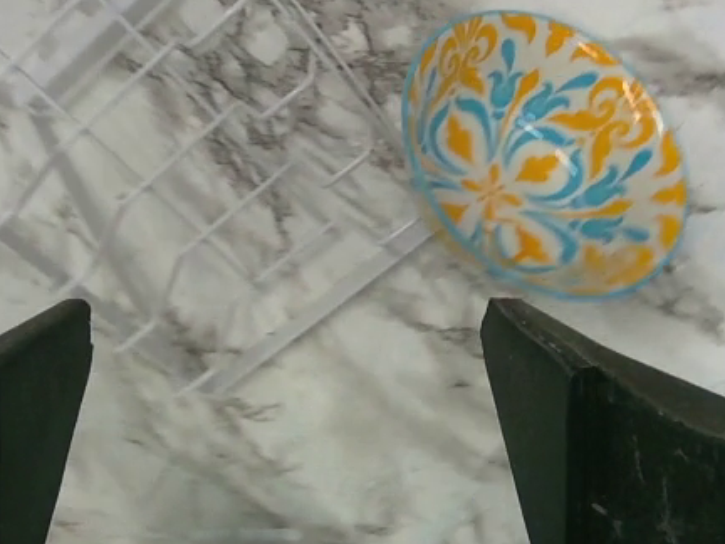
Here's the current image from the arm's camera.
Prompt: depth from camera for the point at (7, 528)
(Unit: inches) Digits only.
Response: 4.2

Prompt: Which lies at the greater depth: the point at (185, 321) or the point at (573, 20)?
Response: point at (185, 321)

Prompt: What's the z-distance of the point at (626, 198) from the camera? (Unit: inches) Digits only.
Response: 11.2

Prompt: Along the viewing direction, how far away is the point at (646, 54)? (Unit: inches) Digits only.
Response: 11.7

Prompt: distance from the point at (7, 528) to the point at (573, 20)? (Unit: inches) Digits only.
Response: 11.7

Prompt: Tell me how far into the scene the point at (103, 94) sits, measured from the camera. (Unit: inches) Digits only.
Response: 14.1

